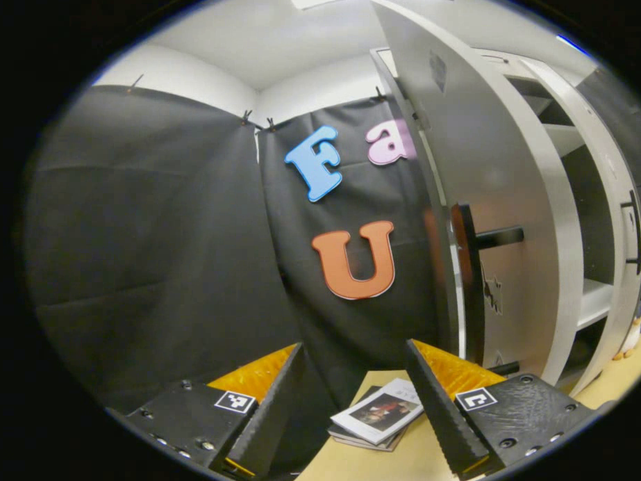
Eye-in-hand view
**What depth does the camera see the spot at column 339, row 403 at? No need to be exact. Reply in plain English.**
From the lens, the spot at column 339, row 403 is about 843 millimetres away.

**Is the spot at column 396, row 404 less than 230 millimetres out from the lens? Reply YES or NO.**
NO.

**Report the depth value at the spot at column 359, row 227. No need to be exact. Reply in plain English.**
The spot at column 359, row 227 has a depth from the camera of 831 millimetres.

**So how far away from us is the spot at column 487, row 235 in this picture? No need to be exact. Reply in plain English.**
Seen from the camera, the spot at column 487, row 235 lies at a depth of 94 millimetres.

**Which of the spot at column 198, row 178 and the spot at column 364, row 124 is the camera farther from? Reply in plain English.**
Of the spot at column 198, row 178 and the spot at column 364, row 124, the more remote from the camera is the spot at column 364, row 124.

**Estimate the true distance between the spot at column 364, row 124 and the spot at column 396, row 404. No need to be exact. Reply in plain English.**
Going straight from the spot at column 364, row 124 to the spot at column 396, row 404 covers 1138 millimetres.

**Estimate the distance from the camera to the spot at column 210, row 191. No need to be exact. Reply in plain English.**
Looking through the camera, the spot at column 210, row 191 is about 684 millimetres away.

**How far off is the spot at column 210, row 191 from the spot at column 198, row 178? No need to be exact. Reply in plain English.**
The Euclidean distance from the spot at column 198, row 178 to the spot at column 210, row 191 measures 68 millimetres.

